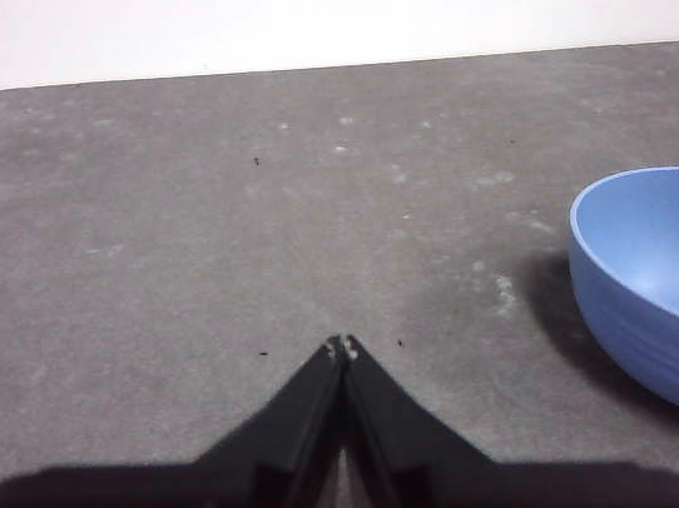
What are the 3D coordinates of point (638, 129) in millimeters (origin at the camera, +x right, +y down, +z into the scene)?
(289, -121, 550)

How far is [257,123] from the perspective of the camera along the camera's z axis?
603 mm

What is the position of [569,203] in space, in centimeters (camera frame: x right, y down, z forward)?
(17.6, -3.9, 43.5)

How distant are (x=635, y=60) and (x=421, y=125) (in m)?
0.365

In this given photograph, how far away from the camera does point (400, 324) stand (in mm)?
325

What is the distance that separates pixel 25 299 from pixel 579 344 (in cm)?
32.7

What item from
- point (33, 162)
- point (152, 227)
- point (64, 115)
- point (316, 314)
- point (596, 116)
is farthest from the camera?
point (64, 115)

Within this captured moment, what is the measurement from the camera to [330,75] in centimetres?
73.6

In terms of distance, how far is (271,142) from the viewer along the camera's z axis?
558 mm

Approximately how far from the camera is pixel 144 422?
0.897 ft

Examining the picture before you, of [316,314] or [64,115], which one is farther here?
[64,115]

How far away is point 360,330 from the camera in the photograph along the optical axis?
32.2 cm

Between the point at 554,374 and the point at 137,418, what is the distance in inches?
8.12

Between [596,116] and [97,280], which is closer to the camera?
[97,280]

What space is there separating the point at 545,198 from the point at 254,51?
1.524 ft

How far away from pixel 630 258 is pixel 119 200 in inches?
14.66

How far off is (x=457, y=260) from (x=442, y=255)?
0.035ft

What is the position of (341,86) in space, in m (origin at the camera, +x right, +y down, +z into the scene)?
(0.002, -0.207, 0.699)

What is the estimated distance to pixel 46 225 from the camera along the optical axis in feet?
1.415

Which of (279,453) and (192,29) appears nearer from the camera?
(279,453)

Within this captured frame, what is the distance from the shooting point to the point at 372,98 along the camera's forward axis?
65.8 cm

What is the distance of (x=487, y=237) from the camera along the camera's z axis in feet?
1.309

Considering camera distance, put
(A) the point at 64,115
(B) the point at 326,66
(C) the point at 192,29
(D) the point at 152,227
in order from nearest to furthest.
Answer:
(D) the point at 152,227 → (A) the point at 64,115 → (C) the point at 192,29 → (B) the point at 326,66
